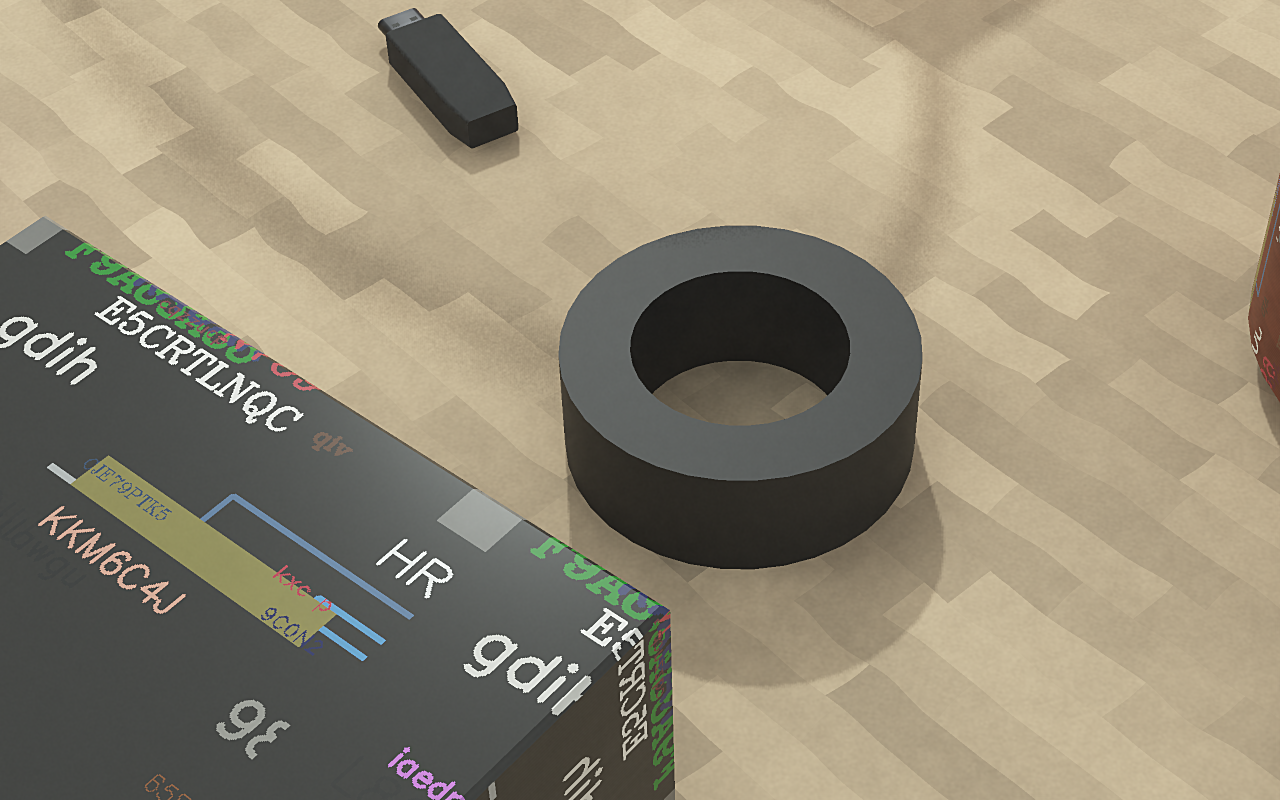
[request] How far is pixel <576, 98> to the plug at <449, 77>, in inches?
[reply] around 0.9 inches
[request] How far is pixel <117, 1> to pixel <279, 66>, in inches?
[reply] around 1.6 inches
[request] How far is pixel <395, 46> to pixel <124, 386>, in inches?
[reply] around 6.0 inches
[request] How far is pixel <355, 446> to pixel <265, 799>, in inches?
[reply] around 1.8 inches
[request] does the plug at <449, 77> sit further than 9 inches away from the lens
[reply] yes
